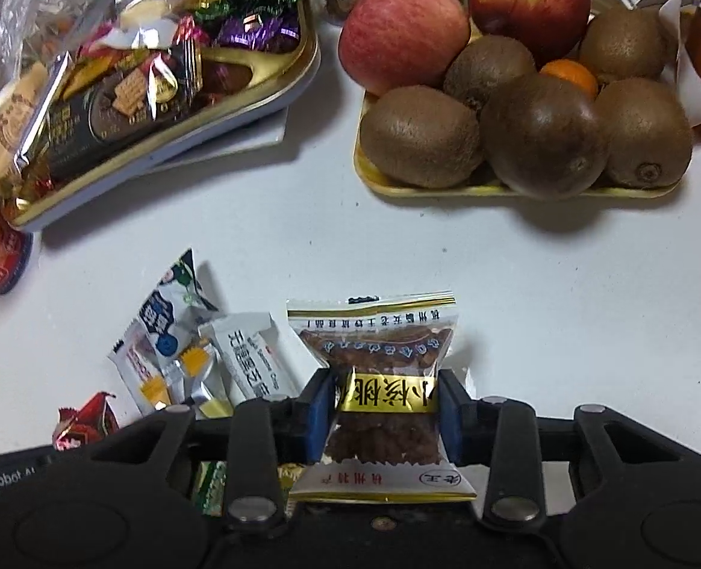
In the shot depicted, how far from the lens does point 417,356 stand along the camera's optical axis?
0.462ft

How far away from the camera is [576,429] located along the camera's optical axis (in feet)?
0.266

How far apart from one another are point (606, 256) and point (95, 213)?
1.221ft

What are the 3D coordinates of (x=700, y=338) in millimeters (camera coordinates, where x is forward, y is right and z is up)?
(171, 171, -28)

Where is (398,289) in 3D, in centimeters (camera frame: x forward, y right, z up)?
(22.9, 2.5, -0.2)

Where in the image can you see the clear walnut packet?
(375,357)

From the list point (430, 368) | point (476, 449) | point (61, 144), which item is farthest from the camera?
point (61, 144)

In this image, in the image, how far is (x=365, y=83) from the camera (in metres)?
0.239

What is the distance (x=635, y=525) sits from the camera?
0.150 ft

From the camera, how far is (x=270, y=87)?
242 millimetres

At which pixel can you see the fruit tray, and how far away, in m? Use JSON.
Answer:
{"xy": [474, 191], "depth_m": 0.220}

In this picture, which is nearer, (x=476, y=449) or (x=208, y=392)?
(x=476, y=449)

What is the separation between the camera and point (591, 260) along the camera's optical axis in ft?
0.666

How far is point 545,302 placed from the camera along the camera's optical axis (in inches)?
8.01

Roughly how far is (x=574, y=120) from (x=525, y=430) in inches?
5.42

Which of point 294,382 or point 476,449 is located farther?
point 294,382

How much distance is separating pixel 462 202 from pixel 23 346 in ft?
1.201

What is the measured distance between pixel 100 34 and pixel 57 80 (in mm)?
53

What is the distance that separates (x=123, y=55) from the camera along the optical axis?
264 mm
